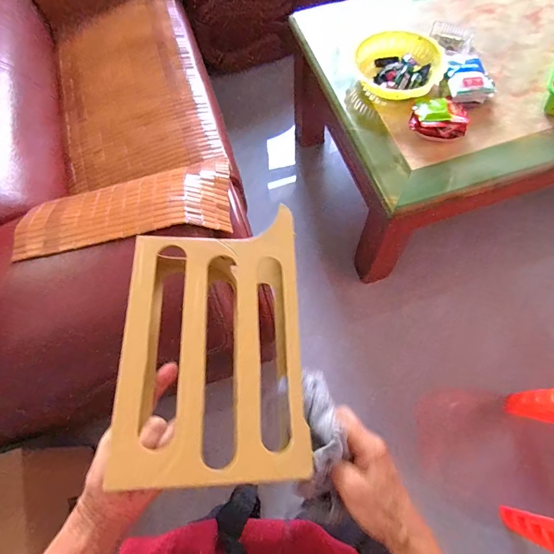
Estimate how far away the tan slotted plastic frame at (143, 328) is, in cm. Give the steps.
Opposite edges: (281, 206), (279, 482)
Actual size ≈ 27.1 cm
Size in the image = √((281 − 279)² + (482 − 206)²) = 276 px
Focal length ≈ 370 px
Distance from the camera = focal length × actual size / size in the image = 370 × 27.1 / 276 = 36.3 cm
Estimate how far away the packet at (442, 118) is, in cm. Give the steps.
Opposite edges: (409, 120), (469, 120)
Actual size ≈ 15.2 cm
Size in the image = 469 − 409 = 60 px
Distance from the camera = focal length × actual size / size in the image = 370 × 15.2 / 60 = 93.7 cm
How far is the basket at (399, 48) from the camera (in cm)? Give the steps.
Opposite edges: (354, 65), (445, 65)
Actual size ≈ 24.9 cm
Size in the image = 445 − 354 = 91 px
Distance from the camera = focal length × actual size / size in the image = 370 × 24.9 / 91 = 101.2 cm
